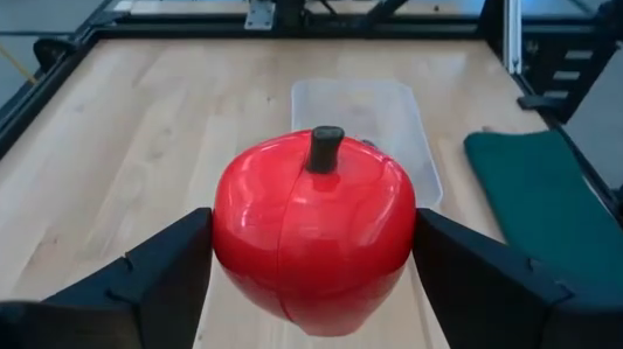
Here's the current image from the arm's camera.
12 centimetres wide hole, the red fruit near (x=316, y=211) pass or not
(yes/no)
yes
How far off is the red fruit near (x=316, y=211) from whoever took this picture? Reply in plain English.
The red fruit near (x=316, y=211) appears at a camera distance of 8.8 centimetres.
